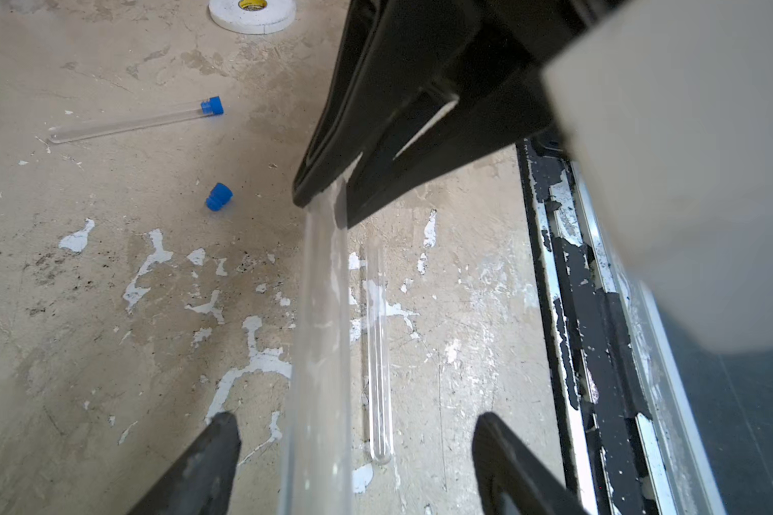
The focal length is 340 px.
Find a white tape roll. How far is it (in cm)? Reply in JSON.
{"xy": [248, 9], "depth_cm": 48.9}
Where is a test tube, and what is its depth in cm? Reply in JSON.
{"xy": [82, 130], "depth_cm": 34.2}
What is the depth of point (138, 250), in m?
0.274
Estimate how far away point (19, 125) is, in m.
0.339
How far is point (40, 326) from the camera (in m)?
0.236
